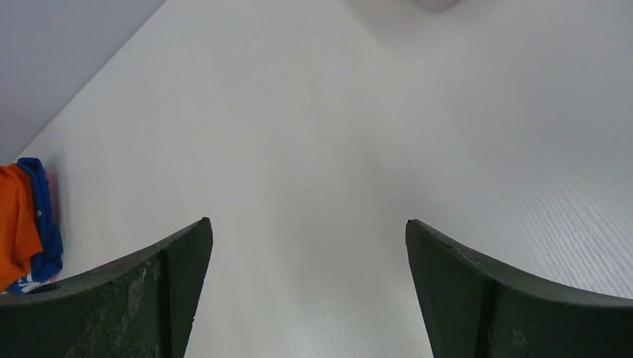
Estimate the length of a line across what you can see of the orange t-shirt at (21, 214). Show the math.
Physical size ≈ 18.5 cm
Endpoints: (21, 168), (21, 277)
Apparent size = 277 − 168 = 109 px
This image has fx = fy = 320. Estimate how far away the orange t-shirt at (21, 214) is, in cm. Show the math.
Depth = focal length × physical size ÷ apparent size = 320 × 18.5 ÷ 109 = 54.3 cm
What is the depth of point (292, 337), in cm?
31.6
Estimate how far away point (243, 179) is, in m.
0.380
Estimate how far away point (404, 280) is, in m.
0.276
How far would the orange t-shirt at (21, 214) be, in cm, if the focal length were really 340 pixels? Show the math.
Depth = focal length × physical size ÷ apparent size = 340 × 18.5 ÷ 109 = 57.7 cm
